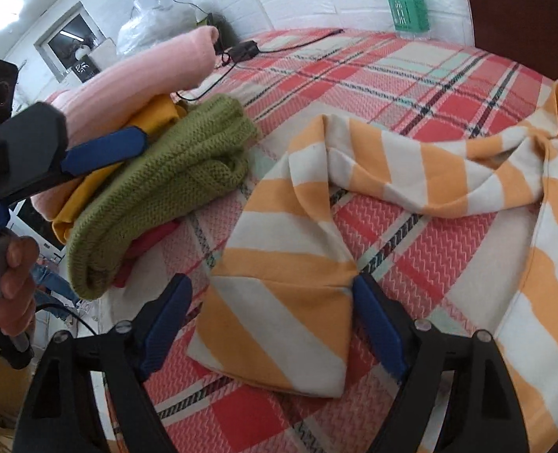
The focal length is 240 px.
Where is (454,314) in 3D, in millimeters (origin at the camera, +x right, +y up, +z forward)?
(83, -43, 87)

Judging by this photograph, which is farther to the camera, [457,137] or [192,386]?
[457,137]

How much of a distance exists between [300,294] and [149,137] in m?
0.19

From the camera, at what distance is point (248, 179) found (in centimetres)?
21.6

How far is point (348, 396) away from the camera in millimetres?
86

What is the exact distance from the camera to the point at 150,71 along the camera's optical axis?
0.572 ft

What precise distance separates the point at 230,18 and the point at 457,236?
3.588ft

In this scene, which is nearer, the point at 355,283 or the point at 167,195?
the point at 355,283

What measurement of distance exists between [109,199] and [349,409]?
0.20 m

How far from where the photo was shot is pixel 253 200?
16.6 cm

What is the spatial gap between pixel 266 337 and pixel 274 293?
2.4cm

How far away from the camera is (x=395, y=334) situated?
0.07 metres

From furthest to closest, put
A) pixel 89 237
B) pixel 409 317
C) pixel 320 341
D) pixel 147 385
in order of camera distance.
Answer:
pixel 89 237, pixel 147 385, pixel 320 341, pixel 409 317

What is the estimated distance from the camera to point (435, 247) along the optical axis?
112mm

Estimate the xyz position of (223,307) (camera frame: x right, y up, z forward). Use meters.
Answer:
(-0.032, -0.047, 0.133)

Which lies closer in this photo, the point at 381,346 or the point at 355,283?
the point at 381,346

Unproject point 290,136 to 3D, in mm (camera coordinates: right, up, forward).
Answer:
(12, 91, 235)

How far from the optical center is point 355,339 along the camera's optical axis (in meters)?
0.10

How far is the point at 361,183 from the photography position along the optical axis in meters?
0.15

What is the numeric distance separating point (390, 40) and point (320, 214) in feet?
1.35

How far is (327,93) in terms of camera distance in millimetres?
263

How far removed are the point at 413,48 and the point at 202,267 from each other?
1.423 ft

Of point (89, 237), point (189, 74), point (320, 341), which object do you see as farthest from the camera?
point (189, 74)
